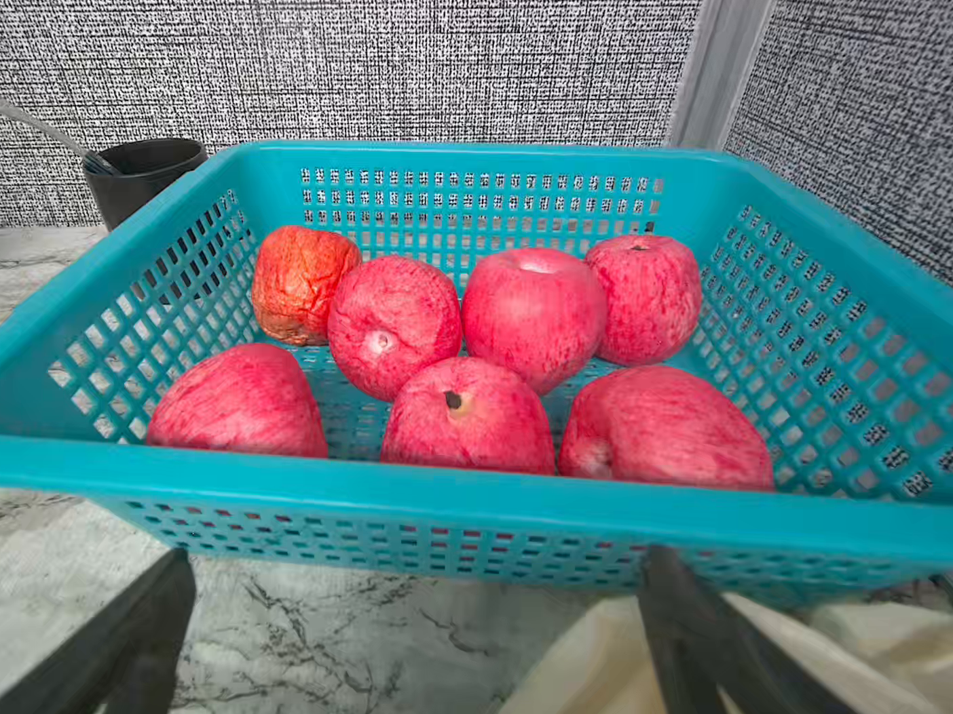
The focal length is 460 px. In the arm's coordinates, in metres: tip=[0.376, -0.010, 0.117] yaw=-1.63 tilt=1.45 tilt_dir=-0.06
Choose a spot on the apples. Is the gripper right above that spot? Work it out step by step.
Apples: pixel (533, 316)
Spot straight below the gripper: below the image
Gap right in the image ≈ 0.057 m
Gap up in the image ≈ 0.142 m
Image right, in the arm's axes = (cos(yaw), sin(yaw)) = (cos(-1.63), sin(-1.63)) = (-0.059, -0.998)
Image up, in the arm's axes = (-sin(yaw), cos(yaw)) = (0.998, -0.059)
Move = gap right × image right + gap up × image up = 0.057 × (-0.059, -0.998) + 0.142 × (0.998, -0.059) = (0.138, -0.065) m
Target = tip + move = (0.376, -0.010) + (0.138, -0.065) = (0.514, -0.075) m
Length of the move = √(0.138² + (-0.065)²) = 0.153 m
Lined up (within 0.02 m)? 0.153 ≥ 0.02, so no
